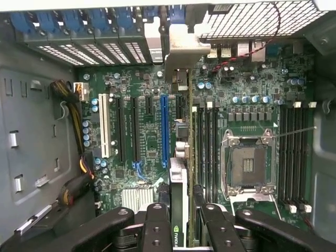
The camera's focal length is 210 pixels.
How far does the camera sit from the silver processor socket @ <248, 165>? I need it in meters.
It's about 0.290 m away.
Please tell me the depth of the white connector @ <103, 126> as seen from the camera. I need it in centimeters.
About 27.6 cm from the camera.
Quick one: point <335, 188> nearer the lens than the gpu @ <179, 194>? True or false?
false
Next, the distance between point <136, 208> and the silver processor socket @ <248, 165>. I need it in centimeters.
Around 16.9 cm.
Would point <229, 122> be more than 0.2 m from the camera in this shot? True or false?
true
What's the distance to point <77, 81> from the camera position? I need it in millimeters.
Approximately 283 mm.
